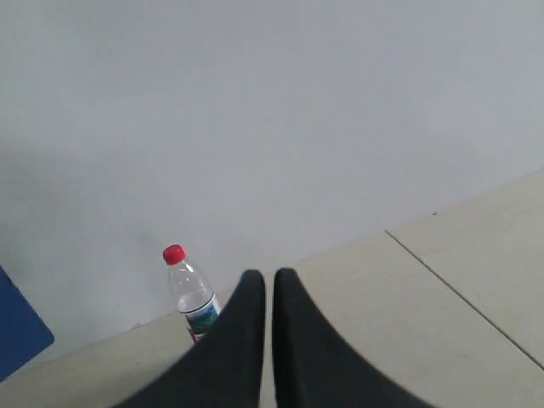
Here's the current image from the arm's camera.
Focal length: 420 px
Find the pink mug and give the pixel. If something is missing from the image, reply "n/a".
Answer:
n/a
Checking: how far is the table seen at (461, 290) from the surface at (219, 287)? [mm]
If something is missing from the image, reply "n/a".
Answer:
477
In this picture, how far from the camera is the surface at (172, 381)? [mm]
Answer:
67
